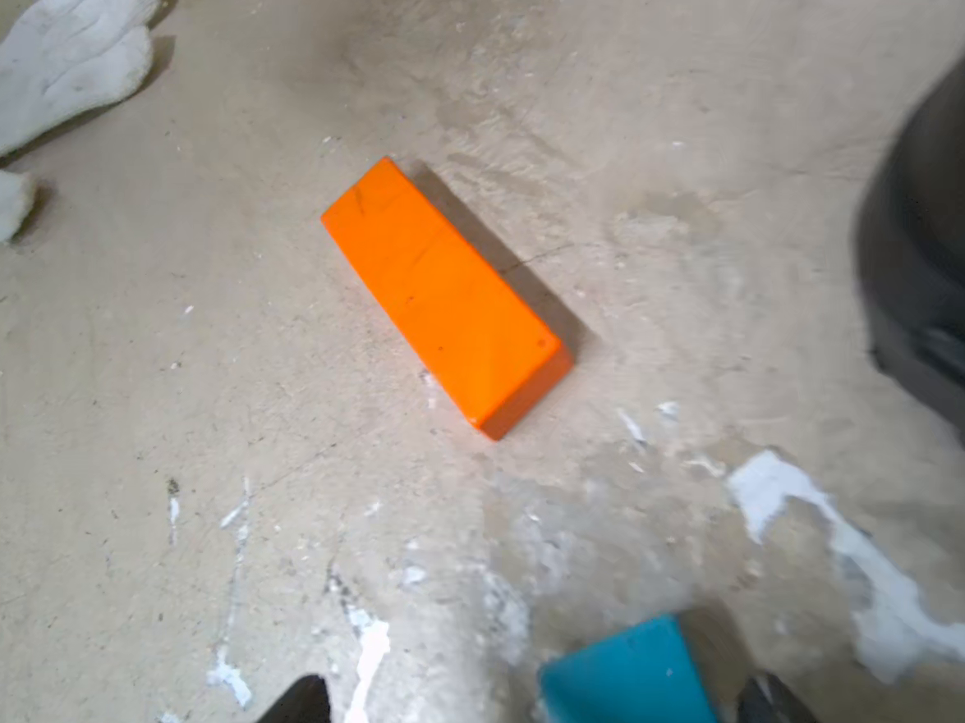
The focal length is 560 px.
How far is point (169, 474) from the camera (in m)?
0.176
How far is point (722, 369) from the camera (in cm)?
13.2
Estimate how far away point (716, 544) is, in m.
0.120
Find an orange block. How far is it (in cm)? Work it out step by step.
Location: (477, 336)
Edge pixels: (403, 334), (483, 259)
Size in pixels = √((483 − 403)² + (334 − 259)²) = 110 px
Physical size ≈ 2.8 cm
Distance from the camera = focal length × physical size ÷ size in pixels = 560 × 2.8 ÷ 110 = 14.3 cm
